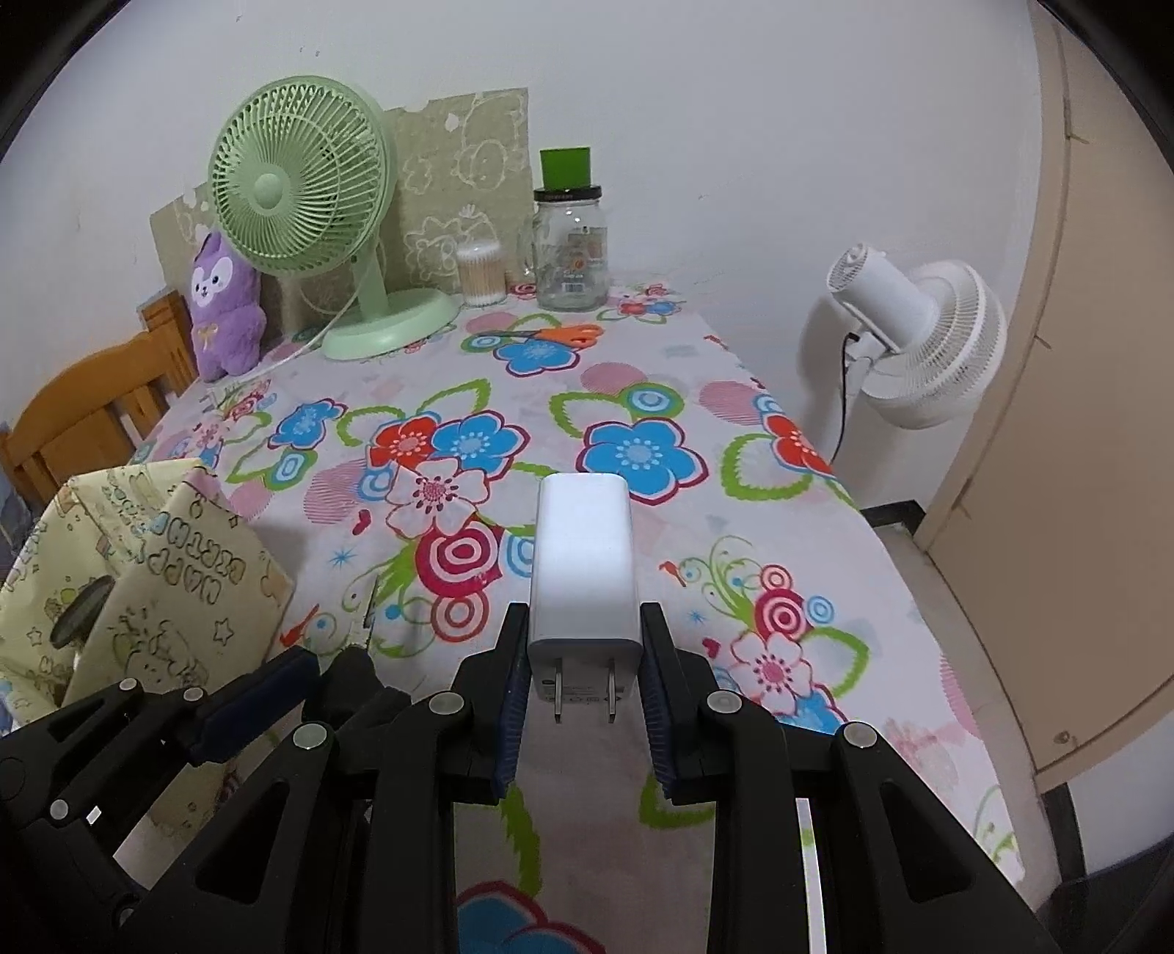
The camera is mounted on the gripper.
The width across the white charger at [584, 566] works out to 2.6 cm.
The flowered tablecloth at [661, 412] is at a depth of 32.0 cm.
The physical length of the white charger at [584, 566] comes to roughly 6.6 cm.
